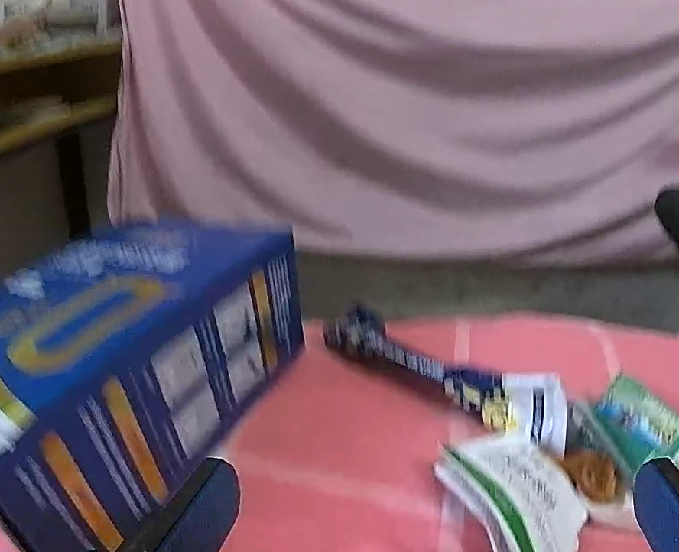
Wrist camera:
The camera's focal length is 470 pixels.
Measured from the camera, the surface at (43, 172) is 108 cm away.
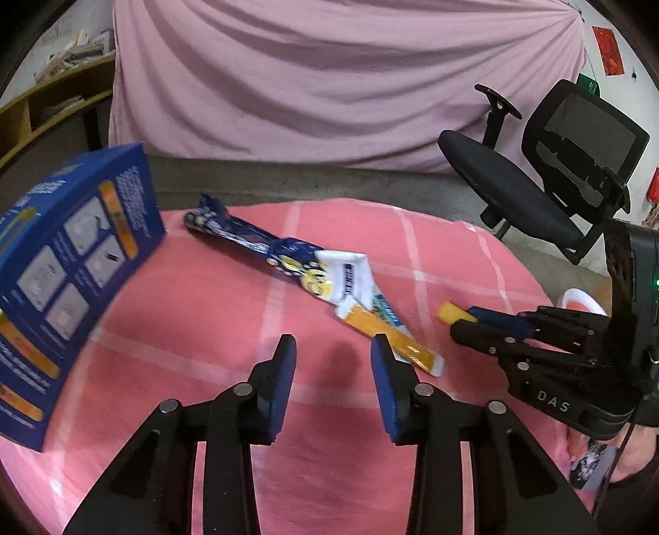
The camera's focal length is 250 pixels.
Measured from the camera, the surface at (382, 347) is 10 cm away.
